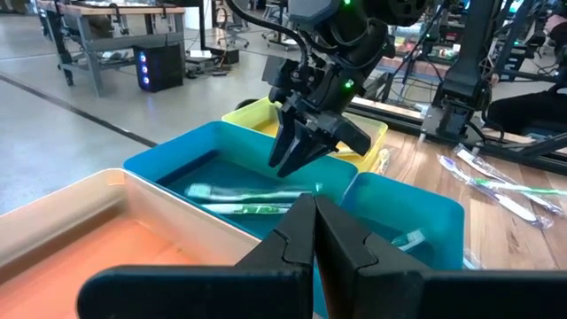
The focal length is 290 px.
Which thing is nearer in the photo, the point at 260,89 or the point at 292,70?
the point at 292,70

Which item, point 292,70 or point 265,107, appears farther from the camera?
point 265,107

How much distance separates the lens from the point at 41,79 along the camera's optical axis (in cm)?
335.6

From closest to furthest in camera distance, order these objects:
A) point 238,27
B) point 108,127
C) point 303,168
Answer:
point 303,168
point 108,127
point 238,27

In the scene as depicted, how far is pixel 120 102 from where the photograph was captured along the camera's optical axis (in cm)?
297.4

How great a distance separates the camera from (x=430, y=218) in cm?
35.6

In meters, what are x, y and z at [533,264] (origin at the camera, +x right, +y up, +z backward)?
(0.308, -0.127, -0.352)

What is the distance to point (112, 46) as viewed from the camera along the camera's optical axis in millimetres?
3067

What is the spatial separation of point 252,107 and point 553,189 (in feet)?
1.875

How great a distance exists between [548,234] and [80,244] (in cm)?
61.0

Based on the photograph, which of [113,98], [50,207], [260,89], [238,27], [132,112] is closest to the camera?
[50,207]

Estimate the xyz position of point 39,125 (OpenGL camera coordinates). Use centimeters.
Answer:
(-207.2, 30.7, -239.5)

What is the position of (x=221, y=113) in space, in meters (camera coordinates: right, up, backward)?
(-0.646, 0.482, -2.888)

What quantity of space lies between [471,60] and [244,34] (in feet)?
19.810

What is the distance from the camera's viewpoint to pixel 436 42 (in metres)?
1.632

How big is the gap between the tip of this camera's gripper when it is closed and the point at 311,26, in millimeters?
232

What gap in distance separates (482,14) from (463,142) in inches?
9.84

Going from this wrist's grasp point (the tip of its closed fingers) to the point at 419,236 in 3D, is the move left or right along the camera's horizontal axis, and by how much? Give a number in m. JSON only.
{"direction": "right", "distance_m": 0.158}

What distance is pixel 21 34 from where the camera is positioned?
4.743 metres

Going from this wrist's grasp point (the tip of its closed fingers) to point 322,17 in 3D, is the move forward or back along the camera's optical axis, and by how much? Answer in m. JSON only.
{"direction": "forward", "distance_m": 0.166}

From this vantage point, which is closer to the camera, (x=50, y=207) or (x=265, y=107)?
(x=50, y=207)

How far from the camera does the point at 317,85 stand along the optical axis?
0.324 m

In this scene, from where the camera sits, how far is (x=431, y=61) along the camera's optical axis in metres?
1.479

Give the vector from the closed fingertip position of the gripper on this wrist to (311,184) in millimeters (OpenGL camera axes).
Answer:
(29, -16, -326)

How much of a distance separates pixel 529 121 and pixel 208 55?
386.7 cm

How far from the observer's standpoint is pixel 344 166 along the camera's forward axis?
0.401 metres

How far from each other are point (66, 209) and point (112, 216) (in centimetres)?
5.3
